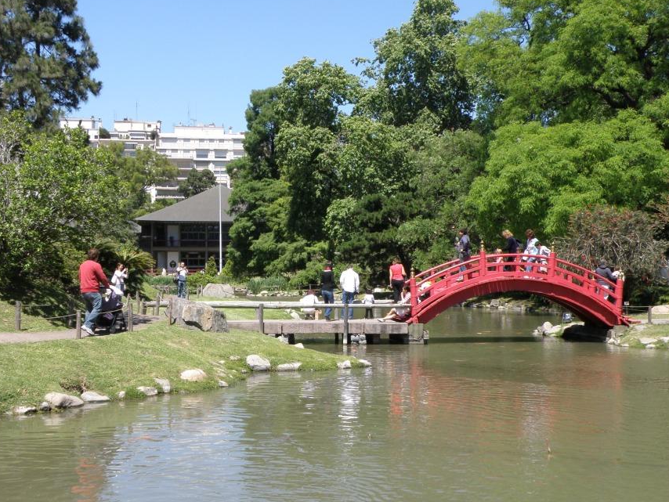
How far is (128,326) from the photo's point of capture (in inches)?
722

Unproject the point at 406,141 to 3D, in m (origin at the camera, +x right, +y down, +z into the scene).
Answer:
(4.16, -6.36, 47.42)

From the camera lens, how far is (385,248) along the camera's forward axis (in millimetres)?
43905

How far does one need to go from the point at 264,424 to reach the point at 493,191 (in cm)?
2194

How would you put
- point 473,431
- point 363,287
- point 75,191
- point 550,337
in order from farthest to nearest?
point 363,287
point 550,337
point 75,191
point 473,431

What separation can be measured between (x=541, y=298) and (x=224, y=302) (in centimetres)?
1877

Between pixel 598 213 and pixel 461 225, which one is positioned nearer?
pixel 598 213

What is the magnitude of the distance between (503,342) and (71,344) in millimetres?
15721

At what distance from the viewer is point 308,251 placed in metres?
54.4

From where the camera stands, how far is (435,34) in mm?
53032

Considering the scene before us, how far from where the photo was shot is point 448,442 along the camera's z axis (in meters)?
11.8

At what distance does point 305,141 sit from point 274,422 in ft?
129

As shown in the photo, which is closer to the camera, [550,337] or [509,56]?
[550,337]

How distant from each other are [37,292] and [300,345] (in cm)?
787

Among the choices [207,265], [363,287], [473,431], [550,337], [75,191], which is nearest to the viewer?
[473,431]

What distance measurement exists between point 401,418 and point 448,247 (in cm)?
2804

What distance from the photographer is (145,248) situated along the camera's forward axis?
3046 inches

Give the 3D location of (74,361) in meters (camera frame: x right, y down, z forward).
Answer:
(-4.77, 2.03, 14.90)

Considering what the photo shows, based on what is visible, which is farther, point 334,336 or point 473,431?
point 334,336

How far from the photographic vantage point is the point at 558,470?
10.3 m

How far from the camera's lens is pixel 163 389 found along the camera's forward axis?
15295 millimetres

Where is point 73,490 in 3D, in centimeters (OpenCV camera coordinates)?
(-300, 276, 931)

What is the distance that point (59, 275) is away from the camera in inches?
995
